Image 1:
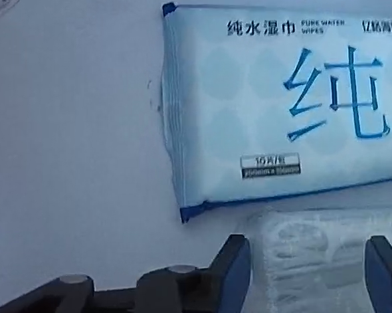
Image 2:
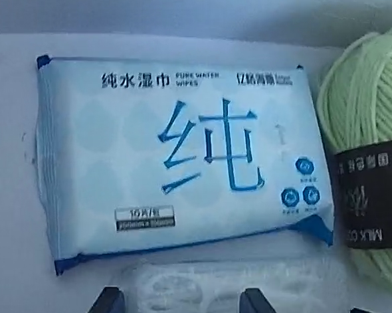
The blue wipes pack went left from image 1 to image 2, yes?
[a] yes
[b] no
a
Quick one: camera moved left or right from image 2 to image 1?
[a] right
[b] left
b
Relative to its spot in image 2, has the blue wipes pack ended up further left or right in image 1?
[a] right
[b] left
a
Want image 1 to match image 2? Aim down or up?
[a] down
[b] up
b
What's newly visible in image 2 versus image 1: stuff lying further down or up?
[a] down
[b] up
b
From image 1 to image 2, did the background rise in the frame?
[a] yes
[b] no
b
